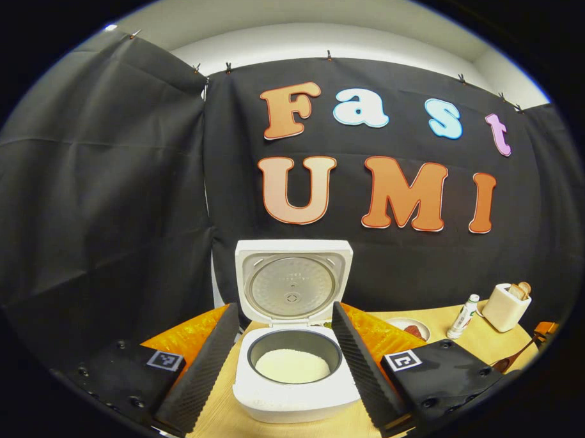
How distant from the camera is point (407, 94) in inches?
25.16

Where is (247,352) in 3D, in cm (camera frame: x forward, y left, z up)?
(34.2, 9.4, -32.3)

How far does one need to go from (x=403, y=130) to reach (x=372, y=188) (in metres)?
0.321

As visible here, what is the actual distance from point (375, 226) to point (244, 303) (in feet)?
1.904

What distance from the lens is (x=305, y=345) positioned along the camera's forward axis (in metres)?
0.422

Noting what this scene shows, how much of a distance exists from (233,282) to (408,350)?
1.058m

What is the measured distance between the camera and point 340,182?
0.771 metres

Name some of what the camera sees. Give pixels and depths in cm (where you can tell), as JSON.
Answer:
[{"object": "spoon", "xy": [514, 357]}, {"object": "white rice cooker", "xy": [293, 394]}, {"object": "small plate", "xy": [408, 327], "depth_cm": 54.5}]

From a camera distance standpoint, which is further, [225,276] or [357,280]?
[225,276]

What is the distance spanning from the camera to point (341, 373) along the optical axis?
286mm

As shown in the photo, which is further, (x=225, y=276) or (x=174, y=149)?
(x=225, y=276)

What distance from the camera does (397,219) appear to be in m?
0.726

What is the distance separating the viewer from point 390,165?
2.311 feet

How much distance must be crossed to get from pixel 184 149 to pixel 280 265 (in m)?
0.736

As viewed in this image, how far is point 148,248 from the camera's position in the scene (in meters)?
0.580

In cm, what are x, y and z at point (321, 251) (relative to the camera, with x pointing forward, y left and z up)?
(37.9, -5.5, -6.9)

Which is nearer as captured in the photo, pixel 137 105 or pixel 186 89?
pixel 137 105

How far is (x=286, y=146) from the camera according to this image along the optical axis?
0.817 meters
